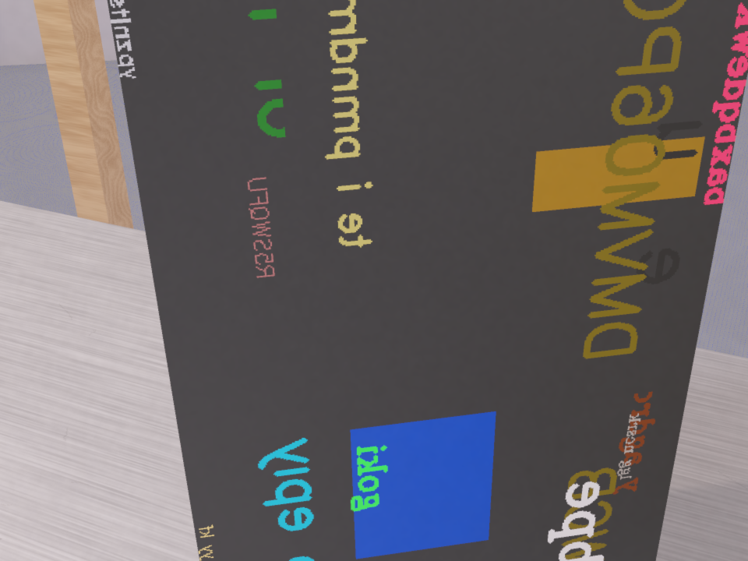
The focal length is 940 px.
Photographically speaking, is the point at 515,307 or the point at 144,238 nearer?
the point at 515,307

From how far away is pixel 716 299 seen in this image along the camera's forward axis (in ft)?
6.52

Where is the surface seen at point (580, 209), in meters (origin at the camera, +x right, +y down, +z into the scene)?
(0.033, -0.011, 0.149)

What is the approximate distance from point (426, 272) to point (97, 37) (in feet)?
4.65

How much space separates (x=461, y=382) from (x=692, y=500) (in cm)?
14.6

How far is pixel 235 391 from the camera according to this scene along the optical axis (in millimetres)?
155

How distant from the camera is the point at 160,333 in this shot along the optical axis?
1.172ft

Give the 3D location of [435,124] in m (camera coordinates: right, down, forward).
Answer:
(0.009, -0.023, 0.137)

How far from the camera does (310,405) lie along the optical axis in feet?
0.52

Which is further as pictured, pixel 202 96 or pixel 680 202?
pixel 680 202

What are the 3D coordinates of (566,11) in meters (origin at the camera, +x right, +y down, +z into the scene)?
(0.027, -0.038, 0.132)

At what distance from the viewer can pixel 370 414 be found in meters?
0.16

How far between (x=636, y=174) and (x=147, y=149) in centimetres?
7.4

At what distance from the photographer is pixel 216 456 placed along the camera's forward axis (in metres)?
0.16

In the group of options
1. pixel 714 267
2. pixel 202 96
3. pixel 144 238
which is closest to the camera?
pixel 202 96

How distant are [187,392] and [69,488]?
6.01 inches

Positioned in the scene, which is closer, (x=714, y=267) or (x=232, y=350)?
(x=232, y=350)

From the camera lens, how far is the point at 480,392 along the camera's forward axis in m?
0.16

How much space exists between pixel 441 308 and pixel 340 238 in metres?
0.02

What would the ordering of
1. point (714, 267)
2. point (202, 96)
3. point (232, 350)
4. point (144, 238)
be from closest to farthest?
1. point (202, 96)
2. point (232, 350)
3. point (144, 238)
4. point (714, 267)

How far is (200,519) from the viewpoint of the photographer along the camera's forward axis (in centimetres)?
16.8

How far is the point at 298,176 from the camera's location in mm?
138

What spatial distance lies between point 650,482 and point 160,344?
0.706 feet
